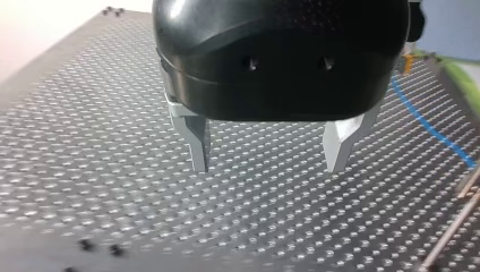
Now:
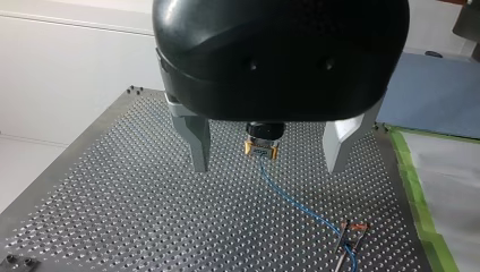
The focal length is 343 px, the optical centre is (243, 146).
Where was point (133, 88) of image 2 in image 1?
[110, 10]
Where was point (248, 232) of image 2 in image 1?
[283, 180]
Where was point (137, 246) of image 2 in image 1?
[114, 200]
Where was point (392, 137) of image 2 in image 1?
[447, 68]
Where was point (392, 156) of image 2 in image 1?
[455, 88]
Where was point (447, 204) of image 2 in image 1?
out of view
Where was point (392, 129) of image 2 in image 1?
[445, 60]
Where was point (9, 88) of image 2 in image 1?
out of view
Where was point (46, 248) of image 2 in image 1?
out of view
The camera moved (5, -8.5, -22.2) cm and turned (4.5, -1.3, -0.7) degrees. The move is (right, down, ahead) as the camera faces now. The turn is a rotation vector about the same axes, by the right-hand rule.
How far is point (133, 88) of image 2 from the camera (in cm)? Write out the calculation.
In image 1: (110, 10)
Lens distortion: small
With the camera's turn undone = (110, 10) rotated by (-4.5, 1.3, 0.7) degrees = (124, 40)
Shift in y = 40 − 88 = -48 px
Pixels from centre = 40 − 146 = -106 px
Depth = (focal length × move down − pixels from centre × move ahead) / shift = (343 × (-8.5) − (-106) × (-22.2)) / (-48) = (-2915.5 − 2353.2) / (-48) = -5268.7 / (-48) = 109.8 cm
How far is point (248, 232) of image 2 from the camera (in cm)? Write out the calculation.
In image 1: (283, 180)
Lens distortion: small
With the camera's turn undone = (283, 180) rotated by (-4.5, 1.3, 0.7) degrees = (291, 208)
Shift in x = 291 − 248 = 43 px
Pixels from centre = 291 − 243 = 48 px
Depth = (focal length × move right − pixels from centre × move ahead) / shift = (343 × 5 − 48 × (-22.2)) / 43 = (1715 − (-1065.6)) / 43 = 2780.6 / 43 = 64.7 cm
